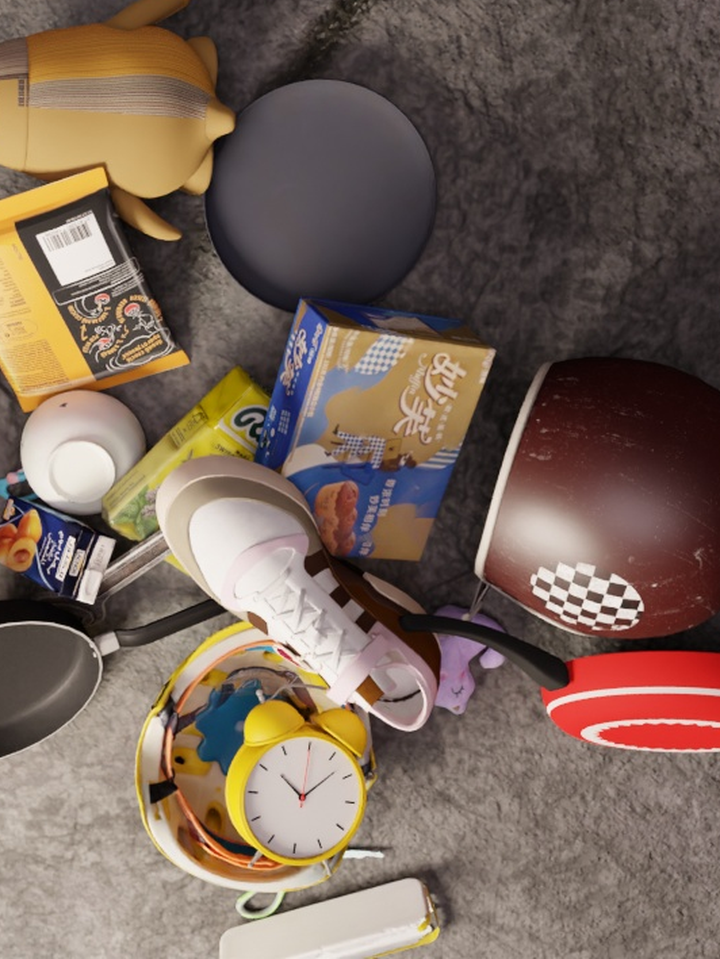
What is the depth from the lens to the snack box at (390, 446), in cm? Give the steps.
Edges: (407, 312), (332, 554)
True size parallel to the image plane ≈ 21.1 cm
Size in the image = √((407 − 332)² + (554 − 312)²) = 253 px
Focal length ≈ 1240 px
Depth = focal length × true size ÷ size in the image = 1240 × 21.1 ÷ 253 = 103.4 cm
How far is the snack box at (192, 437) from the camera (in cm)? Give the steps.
Edges: (119, 535), (266, 391)
True size parallel to the image plane ≈ 18.0 cm
Size in the image = √((266 − 119)² + (535 − 391)²) = 206 px
Depth = focal length × true size ÷ size in the image = 1240 × 18.0 ÷ 206 = 108.3 cm
